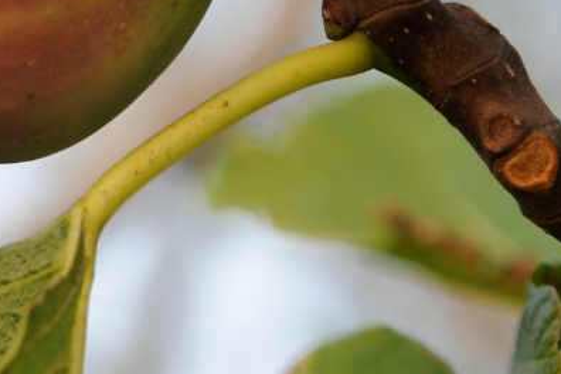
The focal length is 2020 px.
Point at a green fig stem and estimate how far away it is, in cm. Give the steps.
Location: (223, 119)
Edges: (78, 204), (364, 37)
Apparent size = sqrt((364 - 78)^2 + (204 - 37)^2) = 331 px
Real size ≈ 3.9 cm
Distance = focal length * real size / apparent size = 2020 * 3.9 / 331 = 23.8 cm
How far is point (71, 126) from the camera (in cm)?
24.4
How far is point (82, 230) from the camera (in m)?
0.242
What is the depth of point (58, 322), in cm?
22.6
